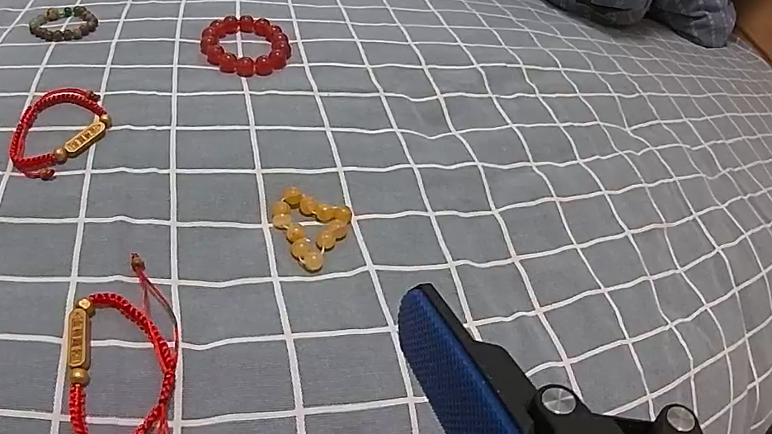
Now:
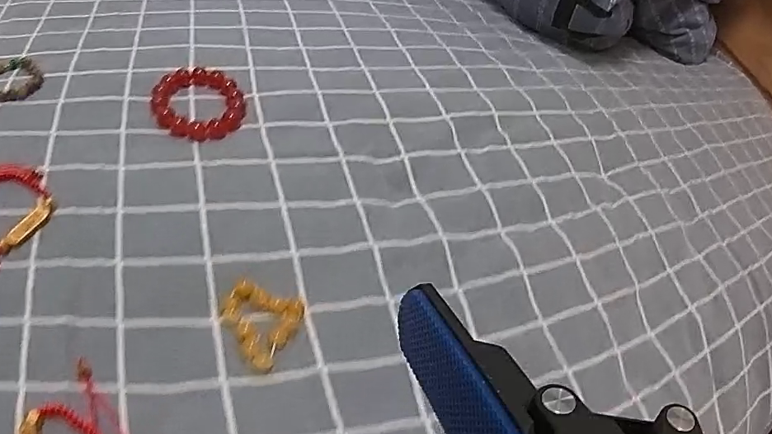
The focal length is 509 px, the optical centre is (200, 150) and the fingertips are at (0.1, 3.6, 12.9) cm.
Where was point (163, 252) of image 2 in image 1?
[215, 164]
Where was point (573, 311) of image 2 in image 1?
[605, 239]
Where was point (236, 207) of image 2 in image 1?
[284, 129]
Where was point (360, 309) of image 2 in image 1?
[404, 220]
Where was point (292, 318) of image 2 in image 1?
[339, 224]
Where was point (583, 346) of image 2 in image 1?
[617, 270]
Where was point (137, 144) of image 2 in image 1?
[188, 77]
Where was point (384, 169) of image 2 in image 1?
[421, 107]
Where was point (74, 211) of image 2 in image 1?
[128, 128]
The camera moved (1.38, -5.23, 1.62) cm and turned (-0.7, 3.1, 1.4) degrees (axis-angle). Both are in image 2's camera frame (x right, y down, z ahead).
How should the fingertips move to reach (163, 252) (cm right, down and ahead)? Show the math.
Match in image 1: (215, 164)
Lens distortion: small
Corrected for the turn = (215, 164) rotated by (0.7, -3.1, -1.4) degrees = (188, 158)
Disparity in y = 158 - 252 = -94 px
Pixels from centre = 158 - 150 = 8 px
Depth = (focal length * move down - pixels from centre * move ahead) / disparity = (509 * (-5.23) - 8 * 1.62) / (-94) = (-2662.07 - 12.96) / (-94) = -2675.03 / (-94) = 28.5 cm
Right of the camera = (x - centre x) * depth / focal length = (163 - 200) * 28.5 / 509 = -2.1 cm
Down from the camera = (y - centre y) * depth / focal length = (252 - 150) * 28.5 / 509 = 5.7 cm
Offset = (right, down, depth) - fingertips = (-2.1, 5.7, 28.5) - (0.1, 3.6, 12.9) = (-2.2, 2.1, 15.6) cm
Would the fingertips close on that exact spot? no
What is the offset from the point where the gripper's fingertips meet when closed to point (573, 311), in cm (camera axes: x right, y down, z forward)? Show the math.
Match in image 1: (605, 239)
Lens distortion: too large to triangulate
Depth by eye: about 23.9 cm
Right of the camera: about 23.0 cm
Down from the camera: about 9.9 cm
Offset = (right, down, depth) - fingertips = (23.0, 9.9, 23.9) - (0.1, 3.6, 12.9) = (22.9, 6.3, 11.0) cm
Would the fingertips close on that exact spot? no
